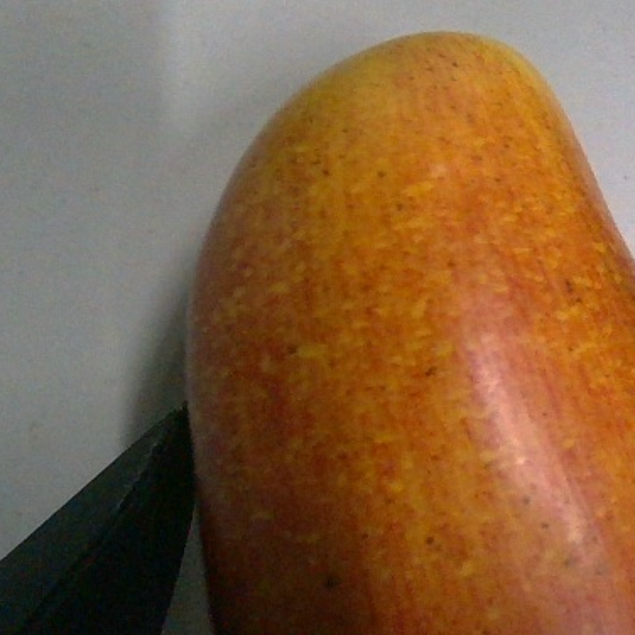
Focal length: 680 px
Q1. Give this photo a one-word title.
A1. Fruit

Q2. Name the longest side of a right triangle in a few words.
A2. the hypotenuse

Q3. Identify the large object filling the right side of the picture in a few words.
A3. a mango-like fruit

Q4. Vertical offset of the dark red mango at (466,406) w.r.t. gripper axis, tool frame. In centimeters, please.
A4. 2.9 centimeters up

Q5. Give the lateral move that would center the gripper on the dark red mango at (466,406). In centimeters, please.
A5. 0.4 centimeters left

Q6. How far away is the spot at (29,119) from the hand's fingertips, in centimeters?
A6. 9.8 centimeters

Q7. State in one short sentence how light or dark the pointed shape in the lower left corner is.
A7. It is very dark, almost black.

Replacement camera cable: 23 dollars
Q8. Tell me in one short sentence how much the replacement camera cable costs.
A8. The replacement camera cable costs 23 dollars.

